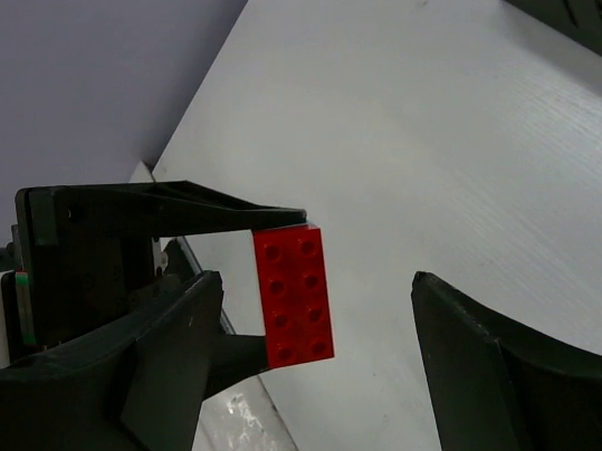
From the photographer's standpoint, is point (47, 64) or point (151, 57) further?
point (151, 57)

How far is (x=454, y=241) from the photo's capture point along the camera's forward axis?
36.7 centimetres

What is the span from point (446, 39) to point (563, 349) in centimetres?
38.9

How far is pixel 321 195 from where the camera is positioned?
1.562 feet

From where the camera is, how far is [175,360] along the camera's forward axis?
0.106 m

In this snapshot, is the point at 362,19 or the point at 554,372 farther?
the point at 362,19

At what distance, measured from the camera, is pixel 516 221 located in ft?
1.099

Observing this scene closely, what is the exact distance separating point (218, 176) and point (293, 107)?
151mm

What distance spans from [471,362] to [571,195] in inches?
10.98

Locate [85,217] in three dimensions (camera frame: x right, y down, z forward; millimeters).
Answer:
(-84, -3, 174)

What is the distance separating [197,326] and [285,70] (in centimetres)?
48.2

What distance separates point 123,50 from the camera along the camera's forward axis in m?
0.630

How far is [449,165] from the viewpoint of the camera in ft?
1.248

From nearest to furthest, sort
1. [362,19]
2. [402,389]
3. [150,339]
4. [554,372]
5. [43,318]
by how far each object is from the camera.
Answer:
[554,372], [150,339], [43,318], [402,389], [362,19]

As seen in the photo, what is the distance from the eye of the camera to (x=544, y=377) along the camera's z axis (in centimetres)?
6.1

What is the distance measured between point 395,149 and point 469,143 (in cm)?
7.3

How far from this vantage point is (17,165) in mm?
660

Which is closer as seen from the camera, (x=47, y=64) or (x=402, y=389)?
(x=402, y=389)

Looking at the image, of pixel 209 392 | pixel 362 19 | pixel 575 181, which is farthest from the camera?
pixel 362 19

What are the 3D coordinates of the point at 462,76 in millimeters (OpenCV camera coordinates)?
(145, -133, 384)

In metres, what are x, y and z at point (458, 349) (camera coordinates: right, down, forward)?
(0.036, 0.028, 0.098)

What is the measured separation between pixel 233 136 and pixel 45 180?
327 mm

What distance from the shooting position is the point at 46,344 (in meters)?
0.173
